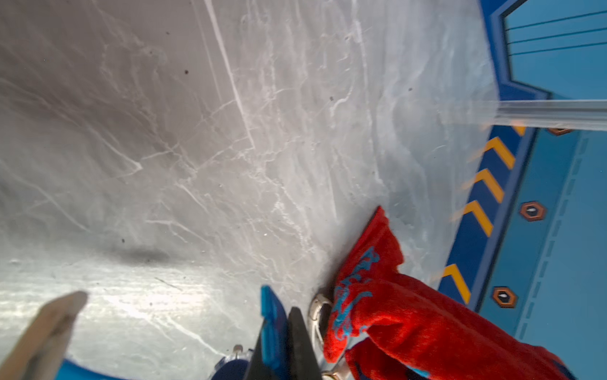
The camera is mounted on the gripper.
> Which is at less depth: the spot at (53, 75) or the spot at (239, 154)? Reply in plain English.
I'd say the spot at (53, 75).
> What's the range from the camera to the spot at (314, 221)? Reply in plain English.
The spot at (314, 221) sits about 22.9cm away.
> Guess how far the spot at (380, 183) is from the lens. Reply in plain English.
It's 29.9cm away.
